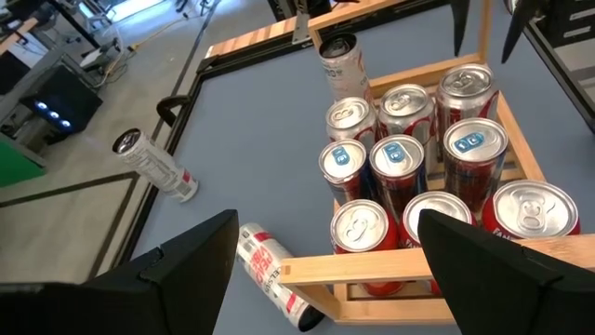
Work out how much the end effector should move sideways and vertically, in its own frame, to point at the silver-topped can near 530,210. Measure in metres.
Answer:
0.171 m right, 0.055 m down
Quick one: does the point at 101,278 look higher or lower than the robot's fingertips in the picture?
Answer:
lower
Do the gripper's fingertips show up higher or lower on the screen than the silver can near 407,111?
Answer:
lower
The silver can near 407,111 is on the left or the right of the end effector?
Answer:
right
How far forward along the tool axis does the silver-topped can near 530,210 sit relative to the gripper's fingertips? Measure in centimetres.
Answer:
11.4 cm
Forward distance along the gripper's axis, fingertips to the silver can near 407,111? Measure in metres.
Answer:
0.251 m
